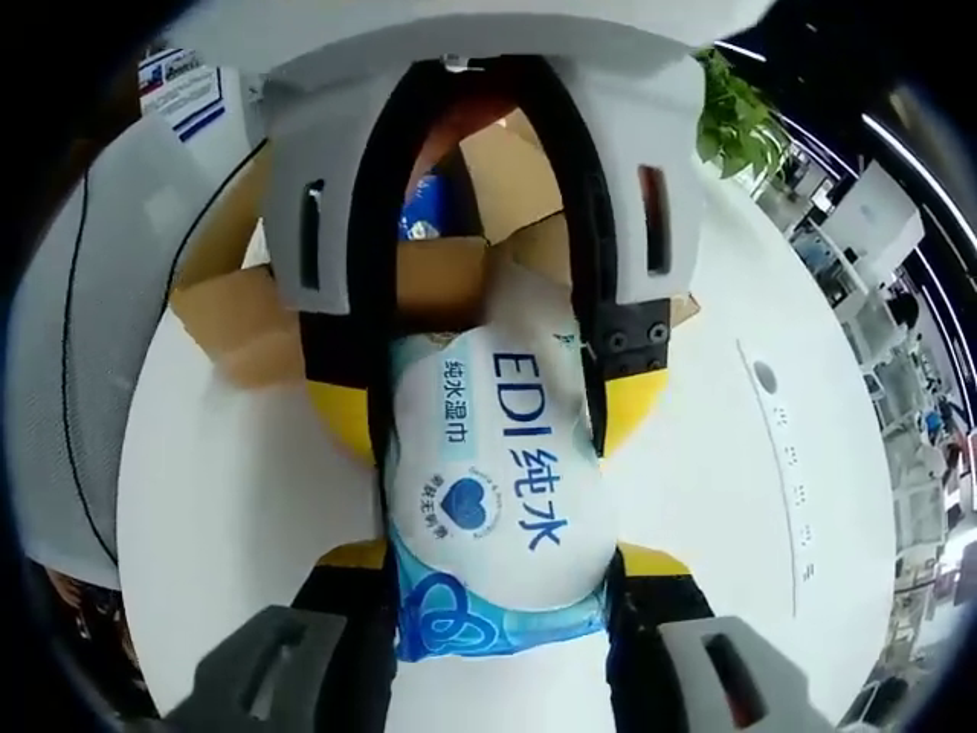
object width the pack @ x=489, y=487: 70mm
